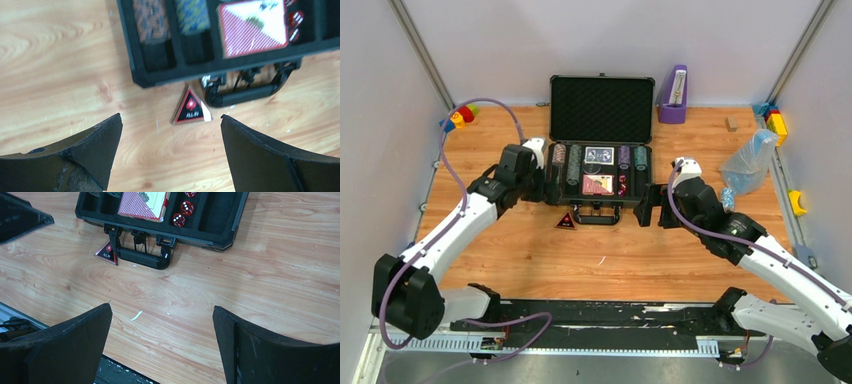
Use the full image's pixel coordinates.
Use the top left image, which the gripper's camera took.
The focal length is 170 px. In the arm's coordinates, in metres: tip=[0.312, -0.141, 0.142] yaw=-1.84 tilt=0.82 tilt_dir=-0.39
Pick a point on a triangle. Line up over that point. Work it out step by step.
Triangle: pixel (192, 108)
Where the gripper would land: (160, 102)
Error right in the picture ≈ 0.050 m
Error up in the picture ≈ -0.009 m
Picture right, in the arm's axes = (cos(yaw), sin(yaw)) = (cos(-1.84), sin(-1.84)) = (-0.266, -0.964)
Picture up, in the arm's axes = (-sin(yaw), cos(yaw)) = (0.964, -0.266)
Move = error right * picture right + error up * picture up = 0.050 * (-0.266, -0.964) + (-0.009) * (0.964, -0.266) = (-0.022, -0.046) m
Goal = tip + move = (0.312, -0.141) + (-0.022, -0.046) = (0.290, -0.187) m
Distance to move = sqrt((-0.022)^2 + (-0.046)^2) = 0.051 m
Lined up already (within 0.02 m)? 0.051 >= 0.02, so no
